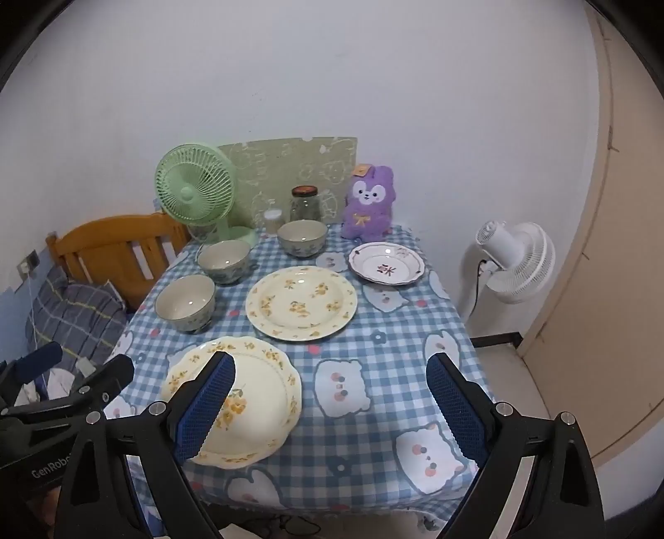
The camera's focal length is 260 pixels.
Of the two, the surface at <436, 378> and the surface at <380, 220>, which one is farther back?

The surface at <380, 220>

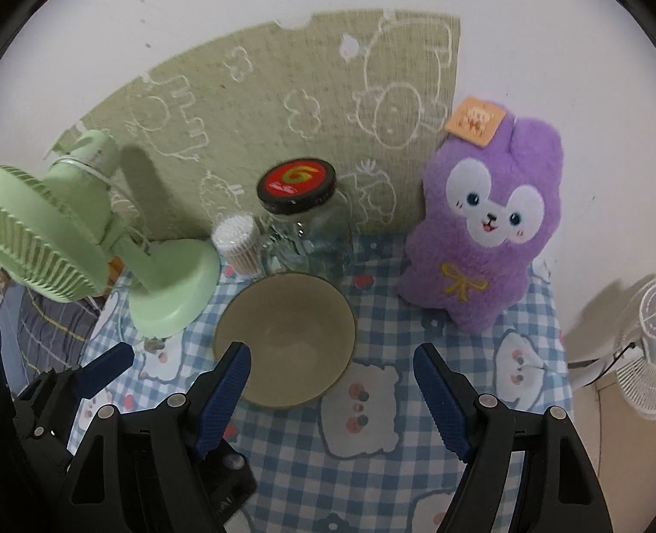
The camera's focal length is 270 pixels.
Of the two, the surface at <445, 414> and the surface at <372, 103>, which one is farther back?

The surface at <372, 103>

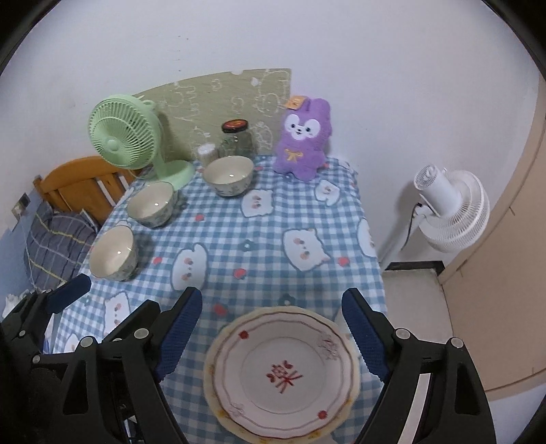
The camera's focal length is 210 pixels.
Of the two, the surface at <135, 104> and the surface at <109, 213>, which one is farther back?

The surface at <109, 213>

